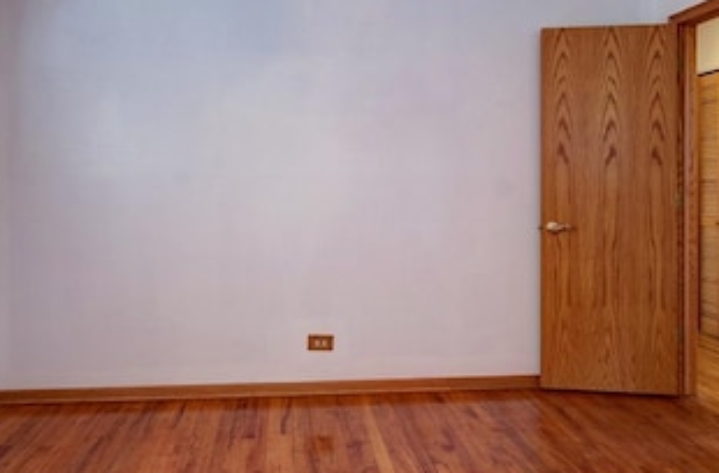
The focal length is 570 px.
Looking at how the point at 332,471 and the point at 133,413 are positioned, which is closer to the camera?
the point at 332,471

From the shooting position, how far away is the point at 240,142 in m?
3.29

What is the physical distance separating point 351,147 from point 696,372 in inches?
104

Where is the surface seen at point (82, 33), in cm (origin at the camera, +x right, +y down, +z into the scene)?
(-157, -116, 312)

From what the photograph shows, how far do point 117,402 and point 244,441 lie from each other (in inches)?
36.6

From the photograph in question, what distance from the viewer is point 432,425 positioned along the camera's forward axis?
306 cm

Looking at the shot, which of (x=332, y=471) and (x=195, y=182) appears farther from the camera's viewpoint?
(x=195, y=182)

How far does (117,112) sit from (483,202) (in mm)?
2216

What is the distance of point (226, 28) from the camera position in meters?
3.20

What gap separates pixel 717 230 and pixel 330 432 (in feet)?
11.7

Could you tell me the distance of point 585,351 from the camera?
347 centimetres

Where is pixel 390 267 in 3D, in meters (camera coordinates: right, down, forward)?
(0.18, 0.16, 3.46)

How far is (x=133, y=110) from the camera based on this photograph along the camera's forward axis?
10.5 ft

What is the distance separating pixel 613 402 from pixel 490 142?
1.64 m

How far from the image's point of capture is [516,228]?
139 inches

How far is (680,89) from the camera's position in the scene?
3.28 metres

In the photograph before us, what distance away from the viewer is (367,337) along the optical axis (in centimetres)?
348

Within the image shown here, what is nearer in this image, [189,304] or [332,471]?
[332,471]

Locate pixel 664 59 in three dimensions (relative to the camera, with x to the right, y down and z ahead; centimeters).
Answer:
(176, -104, 321)

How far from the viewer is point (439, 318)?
3.52 meters

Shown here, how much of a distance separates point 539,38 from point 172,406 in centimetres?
304
